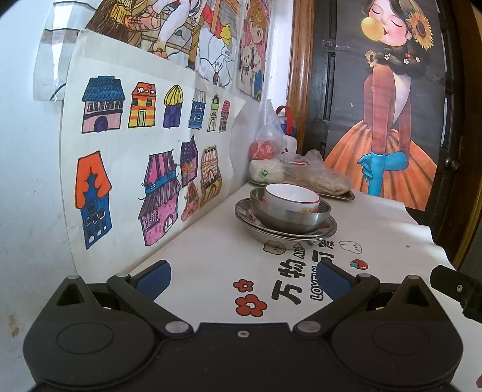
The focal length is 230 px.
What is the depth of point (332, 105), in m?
0.859
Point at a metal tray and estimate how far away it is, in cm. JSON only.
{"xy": [348, 196], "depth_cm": 58.4}
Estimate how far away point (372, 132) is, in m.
0.845
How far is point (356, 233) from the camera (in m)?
0.391
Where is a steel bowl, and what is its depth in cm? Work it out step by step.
Position in the image: (285, 221)
Endpoints: (251, 205), (325, 220)
Span in pixels = sqrt((325 - 251)^2 + (220 - 205)^2) = 76 px
True span ≈ 10.7 cm
Depth = focal length * true span / span in pixels = 230 * 10.7 / 76 = 32.4 cm
